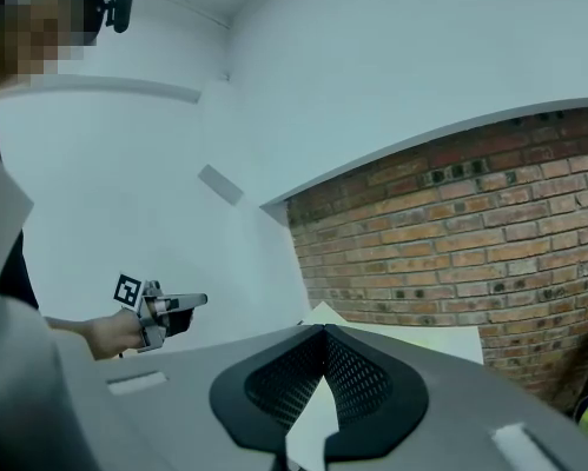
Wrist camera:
<question>In three-dimensional space, how far apart are point (166, 272) and the box near (421, 339)?
A. 20.6 inches B. 40.8 inches</question>
<answer>B</answer>
<question>Camera-to-point (455, 188) range?
A. 24.0 inches B. 11.2 inches C. 16.4 inches D. 35.1 inches</question>
<answer>C</answer>
<question>Say which is nearer to the lens: point (262, 121) or point (413, 276).
A. point (262, 121) B. point (413, 276)</question>
<answer>B</answer>
<question>Looking at this photo, is the box near (421, 339) or point (239, 164) farther from where the picture was taken?
A. the box near (421, 339) B. point (239, 164)</question>
<answer>B</answer>
<question>Between point (481, 210) and point (455, 188), what's the distance?
A. 4.3 inches B. 8.4 inches</question>
<answer>A</answer>
